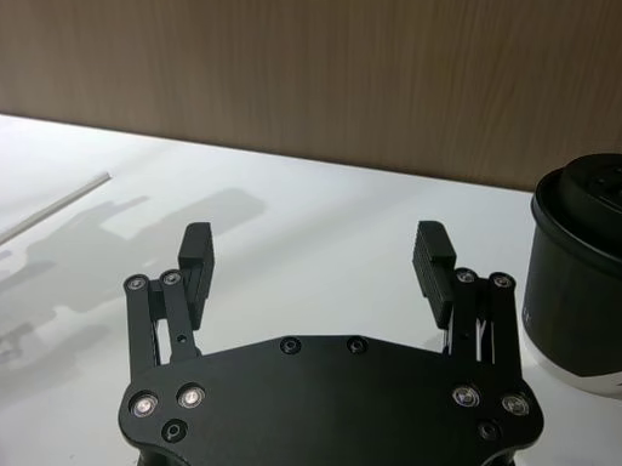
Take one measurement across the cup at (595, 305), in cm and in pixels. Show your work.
Physical size ~ 12.1 cm
Edges: (595, 154), (595, 390)
Size in pixels = 390 - 154 = 236 px
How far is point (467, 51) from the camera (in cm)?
35.9
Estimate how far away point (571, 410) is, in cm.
24.2
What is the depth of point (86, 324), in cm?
29.7
